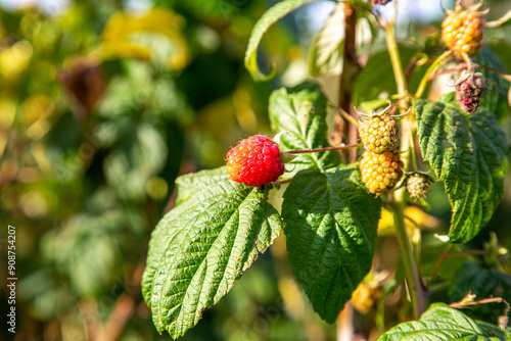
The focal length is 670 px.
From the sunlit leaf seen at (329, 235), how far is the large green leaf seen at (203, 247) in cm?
The actual distance between the sunlit leaf seen at (329, 235) and the large green leaf seen at (203, 247) is close to 4.2 cm.
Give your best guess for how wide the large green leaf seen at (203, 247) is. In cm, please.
For the large green leaf seen at (203, 247), the width is 3.2 cm.
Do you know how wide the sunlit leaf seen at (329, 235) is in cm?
The physical width of the sunlit leaf seen at (329, 235) comes out to 3.0 cm.
